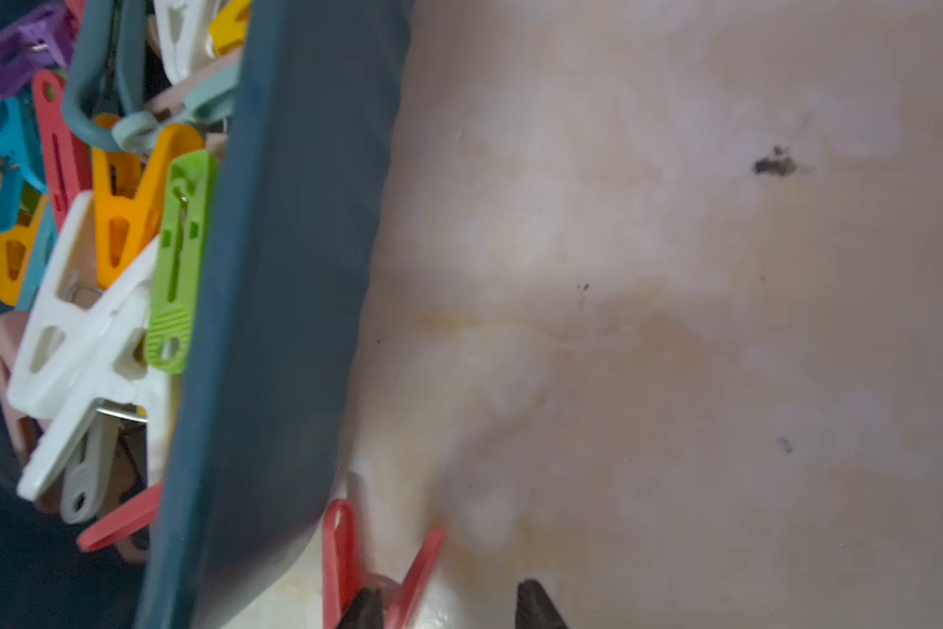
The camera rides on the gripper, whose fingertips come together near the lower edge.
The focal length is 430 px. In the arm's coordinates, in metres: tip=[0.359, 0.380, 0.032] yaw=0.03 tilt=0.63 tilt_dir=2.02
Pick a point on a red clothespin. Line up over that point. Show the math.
Red clothespin: at (347, 575)
Where the gripper would land: (475, 588)
Offset right in the picture ≈ -0.034 m
Offset up in the picture ≈ 0.001 m
Picture right, in the arm's axes = (cos(yaw), sin(yaw)) = (cos(0.03), sin(0.03)) = (1.000, 0.030)
Picture up, in the arm's axes = (-sin(yaw), cos(yaw)) = (-0.030, 1.000)
Move = offset right × picture right + offset up × picture up = -0.034 × (1.000, 0.030) + 0.001 × (-0.030, 1.000) = (-0.034, 0.000) m
Target = tip + move = (0.359, 0.380) + (-0.034, 0.000) = (0.325, 0.380) m
Length of the move = √((-0.034)² + 0.000²) = 0.034 m
Lined up already (within 0.02 m)? 0.034 ≥ 0.02, so no
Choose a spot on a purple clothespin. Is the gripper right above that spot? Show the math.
Purple clothespin: at (34, 46)
Where the gripper would land: (475, 588)
Offset right in the picture ≈ -0.134 m
Offset up in the picture ≈ 0.149 m
Picture right, in the arm's axes = (cos(yaw), sin(yaw)) = (cos(0.03), sin(0.03)) = (1.000, 0.030)
Picture up, in the arm's axes = (-sin(yaw), cos(yaw)) = (-0.030, 1.000)
Move = offset right × picture right + offset up × picture up = -0.134 × (1.000, 0.030) + 0.149 × (-0.030, 1.000) = (-0.138, 0.145) m
Target = tip + move = (0.359, 0.380) + (-0.138, 0.145) = (0.221, 0.525) m
Length of the move = √((-0.138)² + 0.145²) = 0.200 m
Lined up (within 0.02 m)? 0.200 ≥ 0.02, so no
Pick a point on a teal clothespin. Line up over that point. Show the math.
Teal clothespin: at (9, 165)
Where the gripper would land: (475, 588)
Offset right in the picture ≈ -0.146 m
Offset up in the picture ≈ 0.115 m
Picture right, in the arm's axes = (cos(yaw), sin(yaw)) = (cos(0.03), sin(0.03)) = (1.000, 0.030)
Picture up, in the arm's axes = (-sin(yaw), cos(yaw)) = (-0.030, 1.000)
Move = offset right × picture right + offset up × picture up = -0.146 × (1.000, 0.030) + 0.115 × (-0.030, 1.000) = (-0.149, 0.111) m
Target = tip + move = (0.359, 0.380) + (-0.149, 0.111) = (0.210, 0.491) m
Length of the move = √((-0.149)² + 0.111²) = 0.186 m
Lined up already (within 0.02 m)? 0.186 ≥ 0.02, so no
